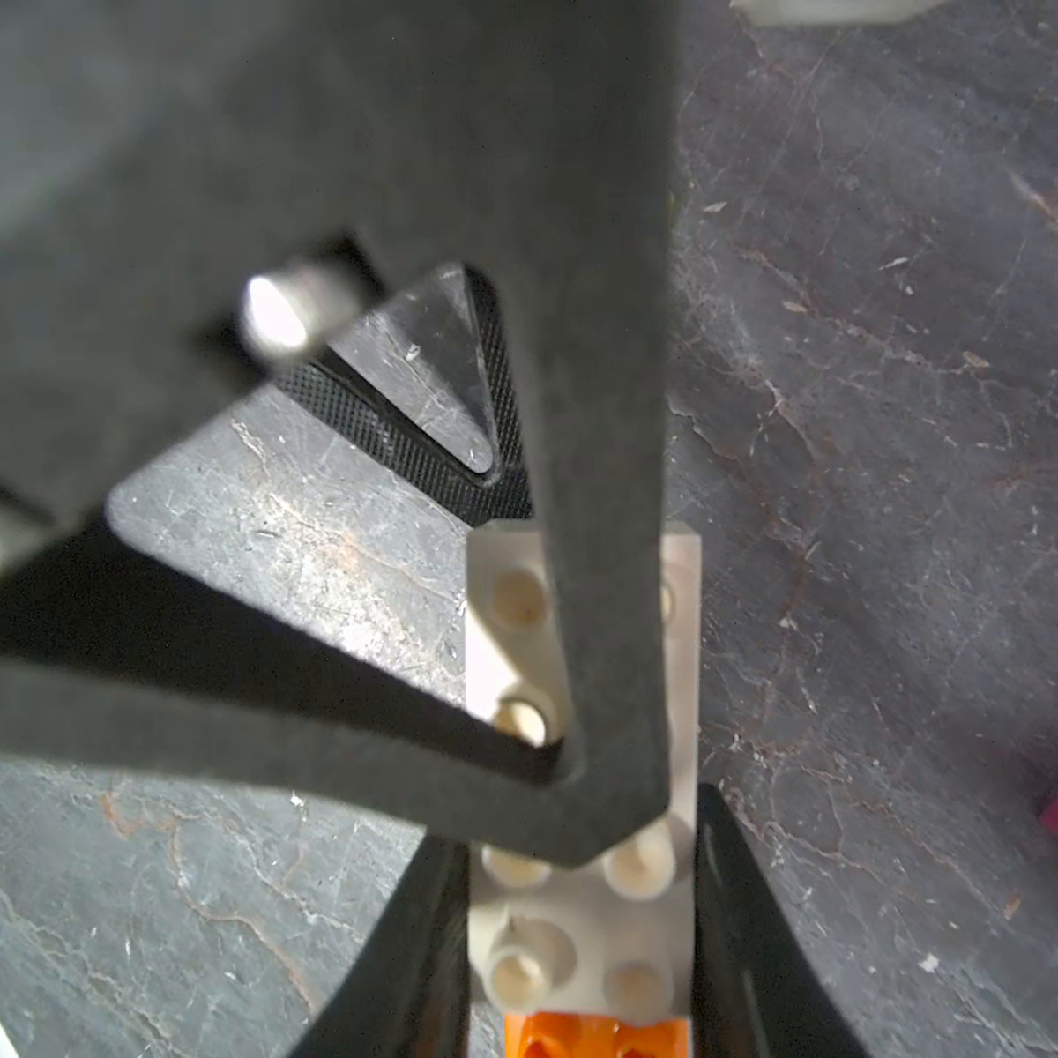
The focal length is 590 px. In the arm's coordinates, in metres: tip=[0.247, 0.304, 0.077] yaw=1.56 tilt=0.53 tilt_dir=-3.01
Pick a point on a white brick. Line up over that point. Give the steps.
White brick: pixel (584, 955)
Going straight down, the gripper lands at: (569, 849)
Error right in the picture ≈ 0.004 m
Error up in the picture ≈ -0.007 m
Picture right, in the arm's axes = (cos(yaw), sin(yaw)) = (cos(1.56), sin(1.56)) = (0.011, 1.000)
Picture up, in the arm's axes = (-sin(yaw), cos(yaw)) = (-1.000, 0.011)
Move = error right × picture right + error up × picture up = 0.004 × (0.011, 1.000) + (-0.007) × (-1.000, 0.011) = (0.007, 0.004) m
New position = tip + move = (0.247, 0.304) + (0.007, 0.004) = (0.254, 0.308) m
Distance to move = √(0.007² + 0.004²) = 0.008 m
Lined up already (within 0.02 m)? 0.008 < 0.02, so yes
